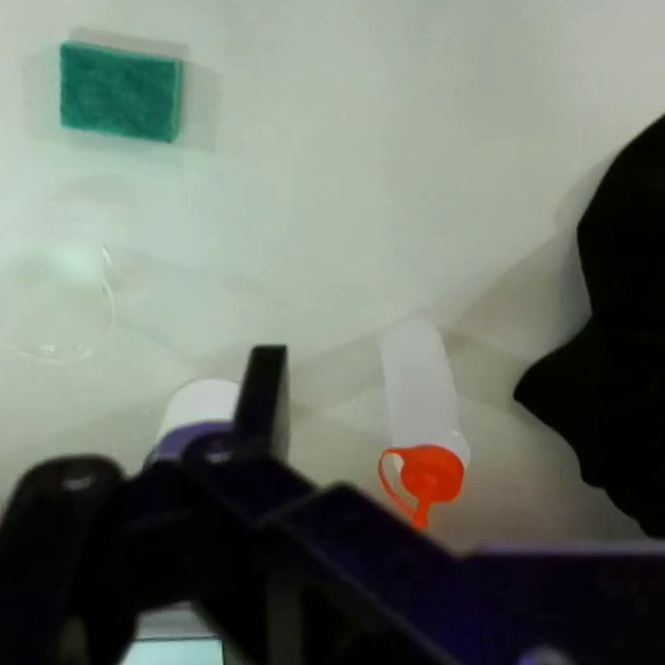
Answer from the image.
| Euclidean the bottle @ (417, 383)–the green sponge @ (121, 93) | 30 cm |
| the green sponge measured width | 6 cm |
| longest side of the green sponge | 9 cm |
